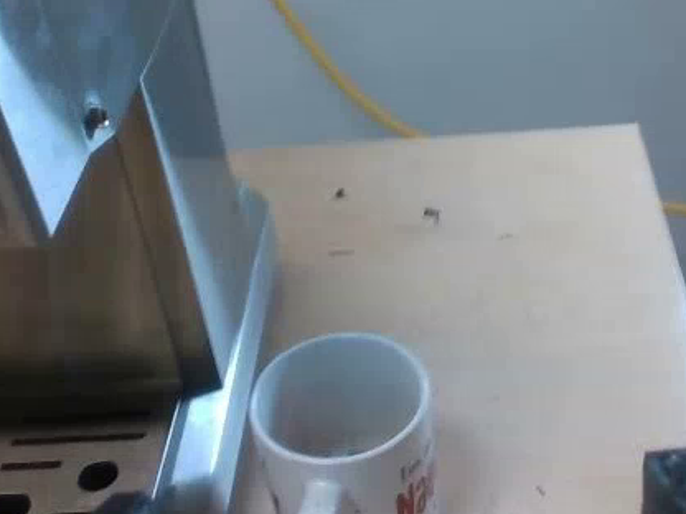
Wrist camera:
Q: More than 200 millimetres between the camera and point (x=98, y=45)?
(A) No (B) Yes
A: (B)
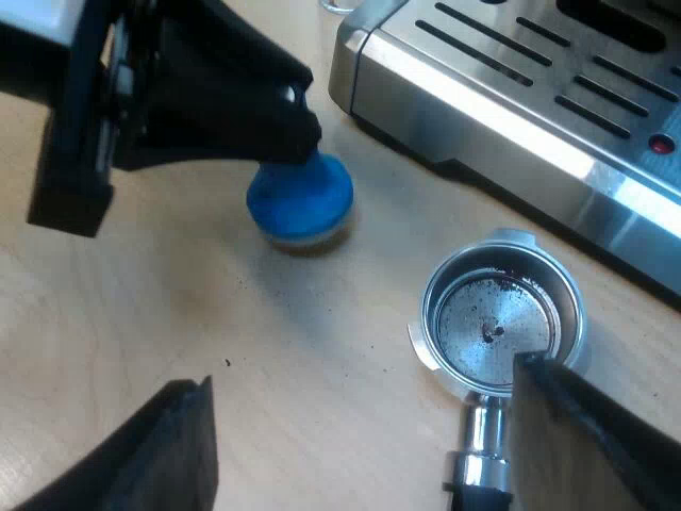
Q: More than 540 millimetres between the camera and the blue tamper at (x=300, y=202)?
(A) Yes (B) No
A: (B)
